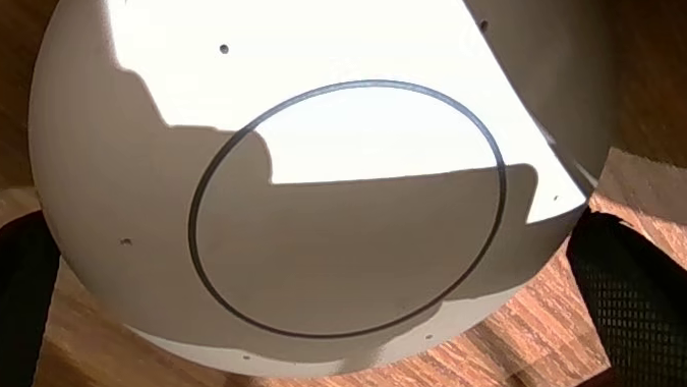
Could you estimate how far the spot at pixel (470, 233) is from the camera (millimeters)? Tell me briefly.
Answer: The depth of the spot at pixel (470, 233) is 99 mm.
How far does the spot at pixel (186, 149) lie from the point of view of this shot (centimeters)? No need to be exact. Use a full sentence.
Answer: In this image, the depth of the spot at pixel (186, 149) is roughly 8 cm.
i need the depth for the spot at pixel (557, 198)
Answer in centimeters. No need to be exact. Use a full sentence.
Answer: The camera is separated from the spot at pixel (557, 198) by 10 cm.
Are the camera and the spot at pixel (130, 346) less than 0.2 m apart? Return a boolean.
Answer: true
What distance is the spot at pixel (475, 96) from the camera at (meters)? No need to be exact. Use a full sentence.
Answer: In this image, the depth of the spot at pixel (475, 96) is roughly 0.09 m.
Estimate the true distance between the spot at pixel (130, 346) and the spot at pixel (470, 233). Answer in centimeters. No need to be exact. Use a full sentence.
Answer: The 3D distance between the spot at pixel (130, 346) and the spot at pixel (470, 233) comes to 11 cm.
